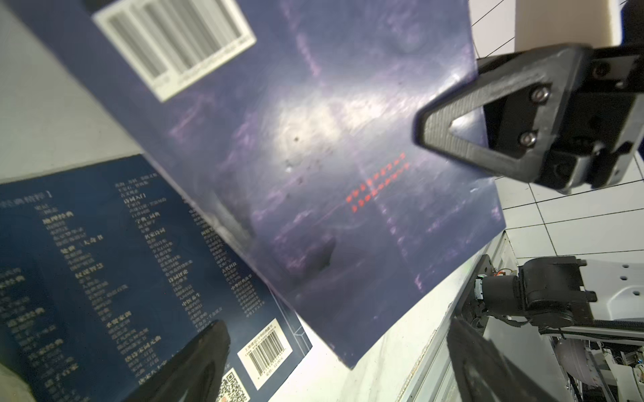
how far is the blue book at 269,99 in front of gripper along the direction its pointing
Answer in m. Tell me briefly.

0.025 m from the fingertips.

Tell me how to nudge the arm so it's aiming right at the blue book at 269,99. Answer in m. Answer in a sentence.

Correction is 0.023 m to the left and 0.082 m up.

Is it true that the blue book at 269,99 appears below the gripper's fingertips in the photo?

No.

